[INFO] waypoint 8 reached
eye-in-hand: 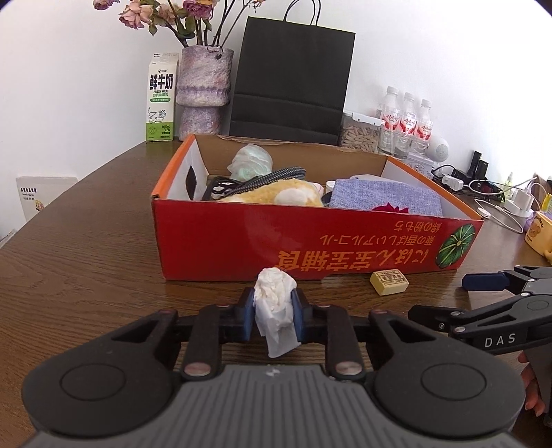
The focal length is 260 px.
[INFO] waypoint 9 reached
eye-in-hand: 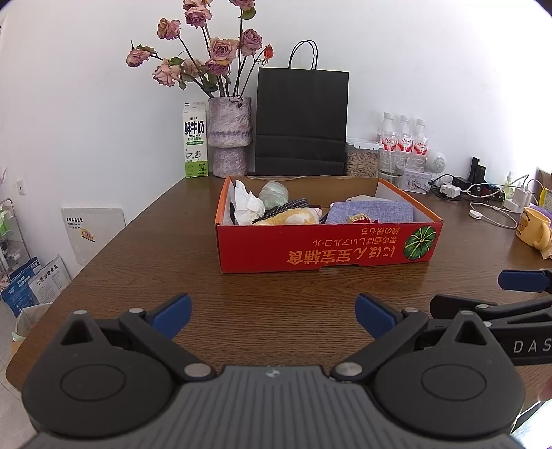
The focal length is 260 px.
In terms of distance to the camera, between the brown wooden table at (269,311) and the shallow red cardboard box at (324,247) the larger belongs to the shallow red cardboard box.
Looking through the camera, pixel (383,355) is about 6.4 cm away.
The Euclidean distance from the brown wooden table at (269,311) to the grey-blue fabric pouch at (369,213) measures 25.1 cm.
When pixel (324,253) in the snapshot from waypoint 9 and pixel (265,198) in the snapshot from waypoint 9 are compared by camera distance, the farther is pixel (265,198) in the snapshot from waypoint 9.
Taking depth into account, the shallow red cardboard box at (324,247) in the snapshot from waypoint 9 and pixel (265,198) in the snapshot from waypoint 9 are 18.7 cm apart.
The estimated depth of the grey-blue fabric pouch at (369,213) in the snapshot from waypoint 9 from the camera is 41.9 cm.
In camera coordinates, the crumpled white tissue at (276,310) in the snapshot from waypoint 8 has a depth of 13.0 cm.
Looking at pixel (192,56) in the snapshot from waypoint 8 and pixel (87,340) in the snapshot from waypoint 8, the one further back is pixel (192,56) in the snapshot from waypoint 8.
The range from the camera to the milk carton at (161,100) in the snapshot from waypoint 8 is 52.8 cm.
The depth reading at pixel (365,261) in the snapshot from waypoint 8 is 21.0 cm.
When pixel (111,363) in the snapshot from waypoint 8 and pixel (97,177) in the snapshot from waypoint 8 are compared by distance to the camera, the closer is pixel (111,363) in the snapshot from waypoint 8.
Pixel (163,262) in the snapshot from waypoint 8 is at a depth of 17.7 cm.
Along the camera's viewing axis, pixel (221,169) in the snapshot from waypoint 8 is 37.5 cm out.
